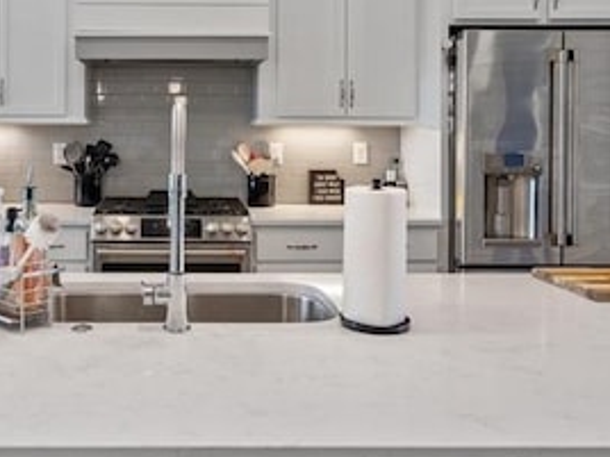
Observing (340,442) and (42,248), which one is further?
(42,248)

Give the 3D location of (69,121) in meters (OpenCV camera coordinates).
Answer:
(-1.15, -0.52, 3.40)

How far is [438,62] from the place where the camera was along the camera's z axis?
11.0 ft

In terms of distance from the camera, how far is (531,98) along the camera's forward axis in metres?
3.25

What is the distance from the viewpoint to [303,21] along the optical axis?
11.5 feet

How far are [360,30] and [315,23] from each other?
224 millimetres

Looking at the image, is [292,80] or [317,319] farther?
[292,80]

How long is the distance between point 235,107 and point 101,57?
0.82m

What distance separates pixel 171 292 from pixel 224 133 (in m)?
2.39

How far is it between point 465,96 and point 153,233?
1.46 meters

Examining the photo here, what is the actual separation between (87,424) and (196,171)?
2.88 metres

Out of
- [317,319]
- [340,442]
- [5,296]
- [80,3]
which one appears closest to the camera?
[340,442]

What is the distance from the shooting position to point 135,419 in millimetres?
1072

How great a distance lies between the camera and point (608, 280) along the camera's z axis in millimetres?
2095

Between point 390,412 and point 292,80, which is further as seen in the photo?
point 292,80

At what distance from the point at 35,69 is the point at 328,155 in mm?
1596

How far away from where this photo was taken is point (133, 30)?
3273mm

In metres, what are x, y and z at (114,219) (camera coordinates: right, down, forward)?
(-0.84, -0.04, 3.16)

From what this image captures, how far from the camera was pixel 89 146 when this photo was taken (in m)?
3.65

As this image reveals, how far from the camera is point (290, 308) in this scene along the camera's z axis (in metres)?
2.01

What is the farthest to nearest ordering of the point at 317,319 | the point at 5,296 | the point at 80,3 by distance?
the point at 80,3, the point at 317,319, the point at 5,296

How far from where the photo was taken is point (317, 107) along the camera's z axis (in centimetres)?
358

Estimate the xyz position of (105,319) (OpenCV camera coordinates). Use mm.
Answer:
(-532, 240, 1925)
